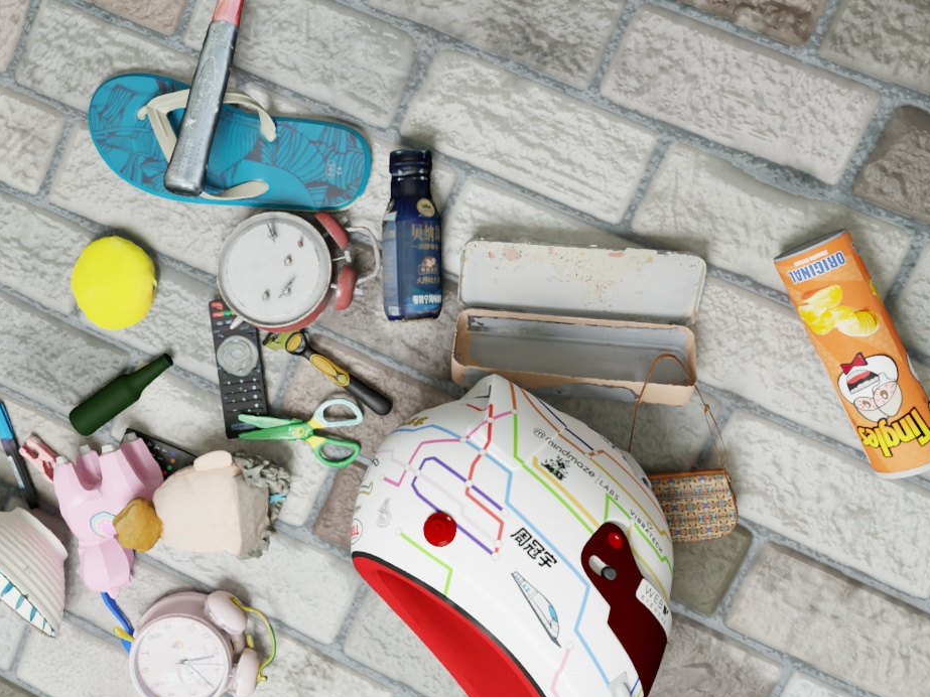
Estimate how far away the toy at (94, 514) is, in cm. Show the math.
Opposite edges: (111, 445), (111, 595)
Actual size across the view ≈ 15.4 cm
Size in the image = 595 − 445 = 150 px
Focal length ≈ 920 px
Distance = focal length × actual size ÷ size in the image = 920 × 15.4 ÷ 150 = 94.5 cm
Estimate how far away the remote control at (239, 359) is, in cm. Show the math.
Opposite edges: (218, 297), (237, 437)
Actual size across the view ≈ 14.3 cm
Size in the image = √((237 − 218)² + (437 − 297)²) = 141 px
Distance = focal length × actual size ÷ size in the image = 920 × 14.3 ÷ 141 = 93.3 cm
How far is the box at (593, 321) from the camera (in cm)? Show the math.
Opposite edges: (457, 316), (694, 339)
Actual size across the view ≈ 21.4 cm
Size in the image = √((694 − 457)² + (339 − 316)²) = 238 px
Distance = focal length × actual size ÷ size in the image = 920 × 21.4 ÷ 238 = 82.7 cm
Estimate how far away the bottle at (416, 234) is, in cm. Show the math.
Opposite edges: (409, 148), (412, 319)
Actual size across the view ≈ 16.0 cm
Size in the image = √((412 − 409)² + (319 − 148)²) = 171 px
Distance = focal length × actual size ÷ size in the image = 920 × 16.0 ÷ 171 = 86.1 cm
